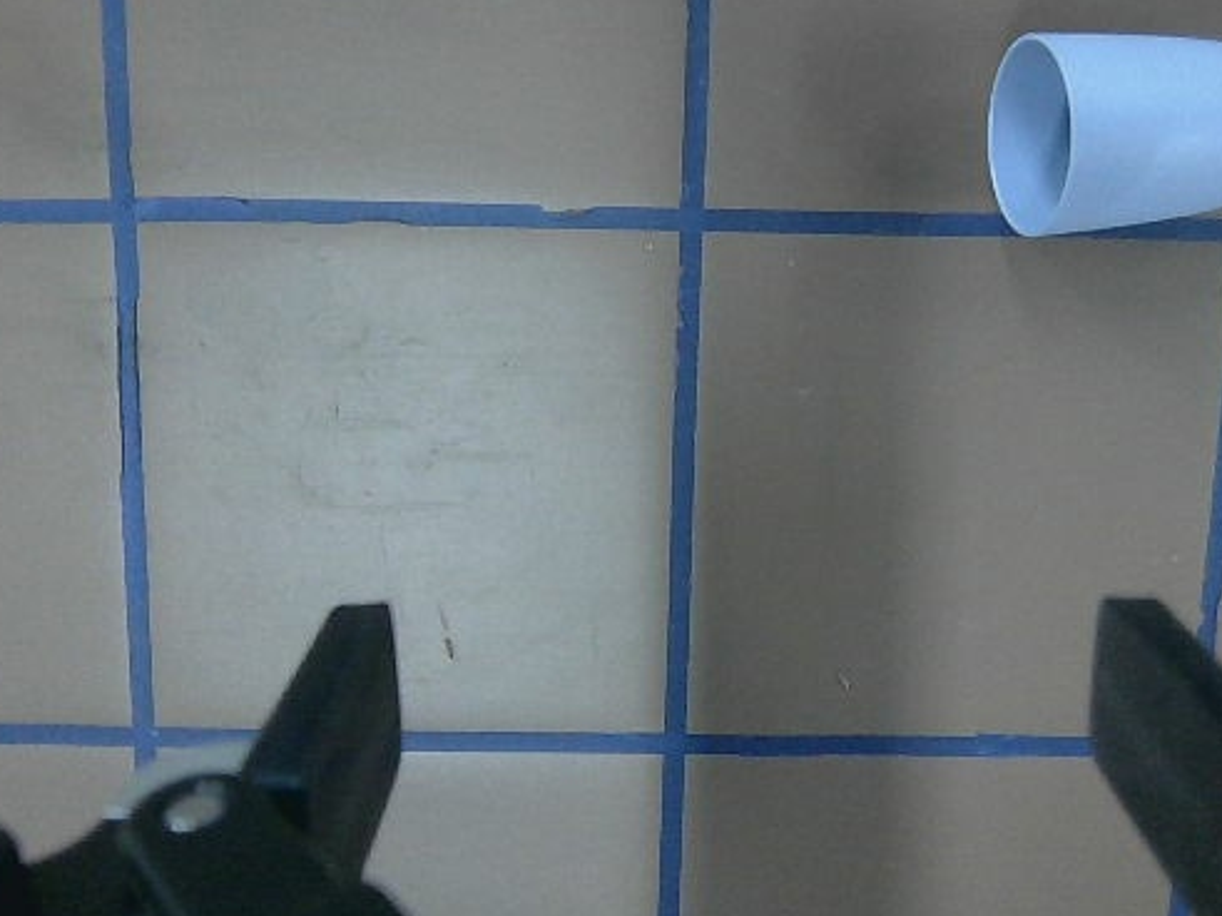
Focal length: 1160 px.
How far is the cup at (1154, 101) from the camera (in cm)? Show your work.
Real span ≈ 7.0 cm
Endpoints: (1154, 36), (1154, 220)
Apparent span = 220 - 36 = 184 px
Depth = focal length · real span / apparent span = 1160 · 7.0 / 184 = 44.1 cm
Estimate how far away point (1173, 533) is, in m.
0.522
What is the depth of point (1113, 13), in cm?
48.8
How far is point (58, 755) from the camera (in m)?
0.530
